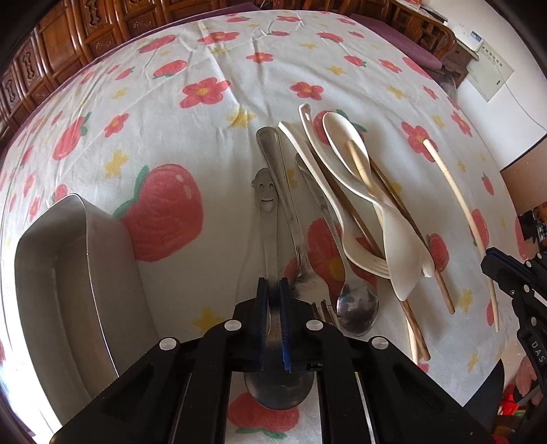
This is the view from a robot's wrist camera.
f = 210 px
So how far away from us is the cream paddle near column 400, row 249 in this picture? Give it in cm. Approx. 10.5 cm
Please compute the straight-line distance between the cream paddle near column 400, row 249 and the cream fork near column 328, row 191. Give it in cm. Approx. 6.3 cm
Camera-to-cream spoon near column 342, row 137 range? Give it in cm. Approx. 15.0 cm
Could you check if the cream fork near column 328, row 191 is closer to the camera than 6.5 cm? No
From the viewpoint of this shot, is point column 207, row 297 under 20 cm away? Yes
What is the Euclidean distance between the steel fork near column 284, row 191 and the cream spoon near column 342, row 137? Give it in cm. Approx. 6.7 cm
What's the as-the-crow-flies distance from point column 103, row 263 to point column 207, row 297? Give it in cm. Approx. 6.9 cm
How far back from the lens is the steel fork near column 284, row 191? Give it in cm. Approx. 14.8 cm
